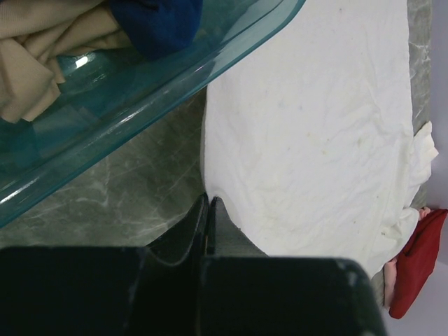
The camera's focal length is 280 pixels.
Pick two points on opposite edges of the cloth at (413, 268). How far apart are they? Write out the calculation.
Real size ≈ 29.2 cm
Opposite edges: (402, 317), (427, 215)
Size in the image = √((427 − 402)² + (317 − 215)²) = 105 px
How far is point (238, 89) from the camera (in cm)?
26.9
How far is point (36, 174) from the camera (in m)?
0.12
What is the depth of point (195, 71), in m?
0.15
